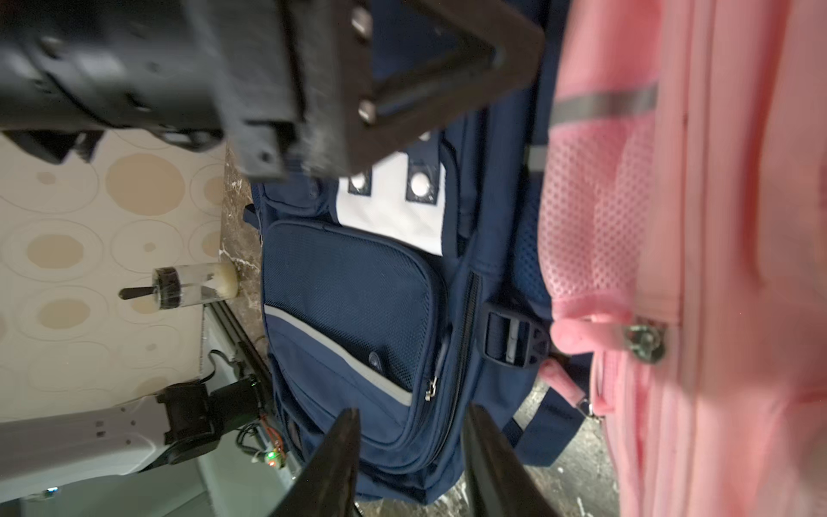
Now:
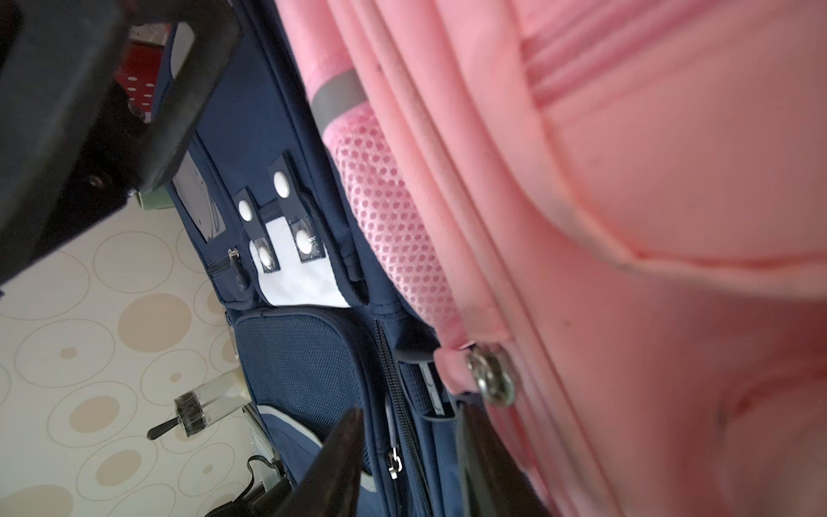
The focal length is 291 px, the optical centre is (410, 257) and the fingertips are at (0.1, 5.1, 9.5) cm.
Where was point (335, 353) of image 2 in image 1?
[406, 286]
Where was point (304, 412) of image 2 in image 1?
[330, 327]
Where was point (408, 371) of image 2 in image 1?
[496, 322]
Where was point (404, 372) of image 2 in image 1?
[493, 321]
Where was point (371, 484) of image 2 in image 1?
[408, 399]
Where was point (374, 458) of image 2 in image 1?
[419, 379]
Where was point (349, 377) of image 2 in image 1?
[413, 310]
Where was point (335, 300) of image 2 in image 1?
[427, 243]
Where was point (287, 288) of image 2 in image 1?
[371, 215]
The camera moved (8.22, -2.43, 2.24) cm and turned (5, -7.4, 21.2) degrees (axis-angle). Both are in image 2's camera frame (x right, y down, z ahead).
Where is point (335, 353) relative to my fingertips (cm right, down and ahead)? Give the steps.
Match in image 1: (406, 286)
Lens distortion: small
Corrected for the turn = (406, 286) rotated by (-5, 7.4, -21.2) degrees = (459, 304)
Disparity in x = 459 - 335 = 124 px
Pixels from centre = 459 - 410 = 49 px
Depth = (focal length * move right - pixels from centre * move ahead) / disparity = (291 * 8.22 - 49 * 2.24) / 124 = (2392.02 - 109.76) / 124 = 2282.26 / 124 = 18.4 cm
Right of the camera: about -4.8 cm
Down from the camera: about 5.6 cm
Offset = (right, down, depth) - fingertips = (-4.8, 5.6, 18.4) - (0.1, 5.1, 9.5) = (-4.9, 0.5, 8.9) cm
Would the fingertips close on that exact spot? no
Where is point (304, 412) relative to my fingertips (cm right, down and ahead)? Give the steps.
Match in image 1: (330, 327)
Lens distortion: small
Corrected for the turn = (330, 327) rotated by (-5, 7.4, -21.2) degrees = (402, 370)
Disparity in x = 402 - 304 = 98 px
Pixels from centre = 402 - 410 = -8 px
Depth = (focal length * move right - pixels from centre * move ahead) / disparity = (291 * 8.22 - (-8) * 2.24) / 98 = (2392.02 - (-17.92)) / 98 = 2409.94 / 98 = 24.6 cm
Right of the camera: about -9.0 cm
Down from the camera: about 12.3 cm
Offset = (right, down, depth) - fingertips = (-9.0, 12.3, 24.6) - (0.1, 5.1, 9.5) = (-9.1, 7.2, 15.1) cm
Would the fingertips close on that exact spot? no
